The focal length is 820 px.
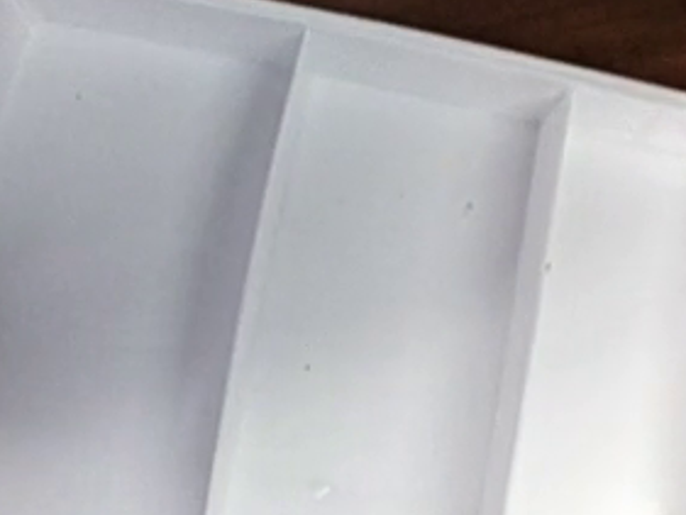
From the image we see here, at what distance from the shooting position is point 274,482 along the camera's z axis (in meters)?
0.25

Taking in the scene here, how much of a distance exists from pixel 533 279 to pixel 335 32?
98 millimetres

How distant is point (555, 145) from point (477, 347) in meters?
0.07

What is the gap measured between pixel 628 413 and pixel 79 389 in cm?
17.5

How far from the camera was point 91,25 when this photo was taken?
26.0 centimetres

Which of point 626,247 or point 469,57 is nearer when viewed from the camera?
point 469,57

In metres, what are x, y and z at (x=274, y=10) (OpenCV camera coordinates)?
(-0.021, -0.070, 0.230)

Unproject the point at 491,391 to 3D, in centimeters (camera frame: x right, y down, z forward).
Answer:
(4.6, 4.2, 25.1)

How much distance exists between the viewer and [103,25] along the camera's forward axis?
26.0cm

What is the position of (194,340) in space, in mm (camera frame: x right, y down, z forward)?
(-46, 25, 251)

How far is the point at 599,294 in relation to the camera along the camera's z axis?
25.6 cm

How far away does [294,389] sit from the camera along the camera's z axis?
250mm

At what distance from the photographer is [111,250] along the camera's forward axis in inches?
10.02

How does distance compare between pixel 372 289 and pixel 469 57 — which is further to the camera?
pixel 372 289

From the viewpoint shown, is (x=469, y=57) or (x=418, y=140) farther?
(x=418, y=140)

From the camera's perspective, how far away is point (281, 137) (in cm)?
25.0

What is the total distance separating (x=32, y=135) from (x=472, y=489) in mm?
180

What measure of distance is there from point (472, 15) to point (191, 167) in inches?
4.23

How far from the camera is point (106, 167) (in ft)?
0.85

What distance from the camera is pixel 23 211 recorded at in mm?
255

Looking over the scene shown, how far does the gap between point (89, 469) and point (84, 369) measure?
0.03 metres
